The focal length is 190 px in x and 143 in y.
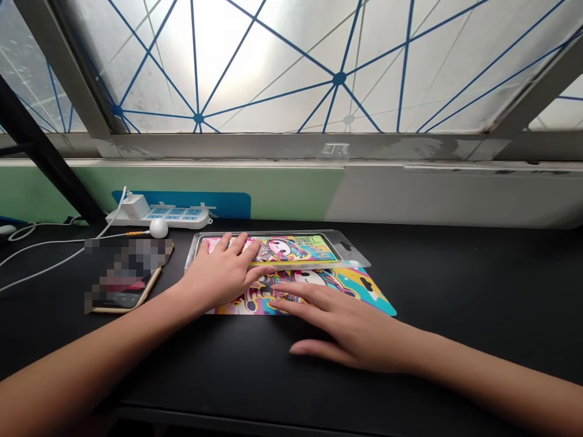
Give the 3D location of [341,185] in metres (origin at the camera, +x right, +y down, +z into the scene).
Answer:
(0.099, -0.094, 0.448)

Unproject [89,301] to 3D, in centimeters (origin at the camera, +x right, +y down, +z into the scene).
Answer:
(-26.9, 15.2, 19.8)

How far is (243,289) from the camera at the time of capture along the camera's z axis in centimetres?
25.0

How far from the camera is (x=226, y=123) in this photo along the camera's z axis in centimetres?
37.8

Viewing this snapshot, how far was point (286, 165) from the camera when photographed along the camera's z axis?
1.329 feet

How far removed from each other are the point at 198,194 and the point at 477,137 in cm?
59.7

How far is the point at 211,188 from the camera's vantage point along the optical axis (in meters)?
0.415

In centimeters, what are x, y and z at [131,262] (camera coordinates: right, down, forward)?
(-45.2, 16.9, 45.1)

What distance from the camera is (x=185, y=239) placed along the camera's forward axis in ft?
1.225

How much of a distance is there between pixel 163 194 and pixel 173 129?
19.4 cm

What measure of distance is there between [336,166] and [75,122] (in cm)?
61.7

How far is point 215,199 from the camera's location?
1.437 feet

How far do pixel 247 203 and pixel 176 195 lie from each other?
17.5 centimetres

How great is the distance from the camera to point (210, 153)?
412mm

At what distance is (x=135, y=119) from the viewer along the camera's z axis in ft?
1.079

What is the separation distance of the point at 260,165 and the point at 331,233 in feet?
0.768

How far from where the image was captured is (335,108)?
16.06 inches
